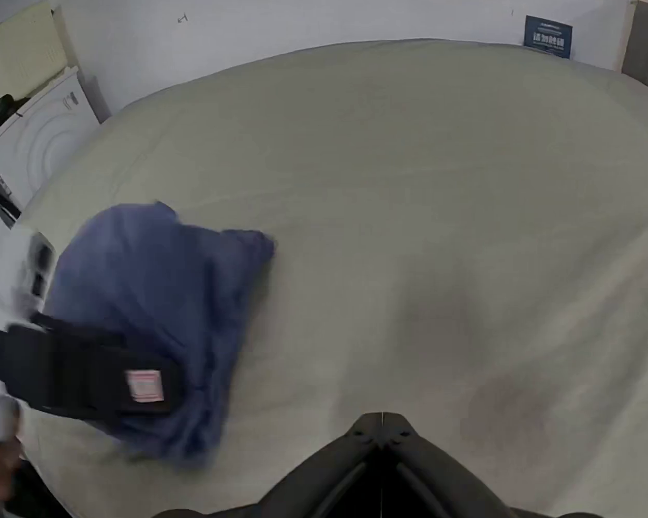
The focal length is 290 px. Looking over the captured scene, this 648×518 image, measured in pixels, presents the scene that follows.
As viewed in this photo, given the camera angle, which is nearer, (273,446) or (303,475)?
(303,475)

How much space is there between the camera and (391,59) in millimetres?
531

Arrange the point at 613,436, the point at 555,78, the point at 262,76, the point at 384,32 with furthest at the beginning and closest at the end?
the point at 384,32
the point at 262,76
the point at 555,78
the point at 613,436

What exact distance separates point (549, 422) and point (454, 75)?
0.519 meters

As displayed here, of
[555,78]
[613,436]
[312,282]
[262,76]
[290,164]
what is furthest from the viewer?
[262,76]

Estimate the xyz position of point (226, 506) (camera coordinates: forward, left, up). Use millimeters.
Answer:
(117, 61, -129)

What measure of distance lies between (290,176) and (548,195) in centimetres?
23.9

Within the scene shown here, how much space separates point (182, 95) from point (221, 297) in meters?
0.855

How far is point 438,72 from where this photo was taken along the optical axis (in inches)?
17.03

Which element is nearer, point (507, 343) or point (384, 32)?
point (507, 343)

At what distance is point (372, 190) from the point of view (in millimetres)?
242

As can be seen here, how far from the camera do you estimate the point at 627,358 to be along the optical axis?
10.3 centimetres

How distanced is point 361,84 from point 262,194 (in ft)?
0.965

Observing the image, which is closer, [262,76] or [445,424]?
[445,424]

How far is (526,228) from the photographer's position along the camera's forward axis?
0.183m

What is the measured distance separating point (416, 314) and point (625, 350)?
5.59 inches

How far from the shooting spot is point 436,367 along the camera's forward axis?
0.142 m

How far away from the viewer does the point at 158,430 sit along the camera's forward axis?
0.139 metres

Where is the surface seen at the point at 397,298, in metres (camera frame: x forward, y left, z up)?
(0.174, -0.045, -0.024)

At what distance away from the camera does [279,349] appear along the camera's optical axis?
0.567 feet

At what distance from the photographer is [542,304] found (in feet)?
0.477

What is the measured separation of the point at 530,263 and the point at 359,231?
4.92 inches

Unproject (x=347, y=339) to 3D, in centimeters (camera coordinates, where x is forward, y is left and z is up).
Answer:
(16.6, -1.3, -4.7)
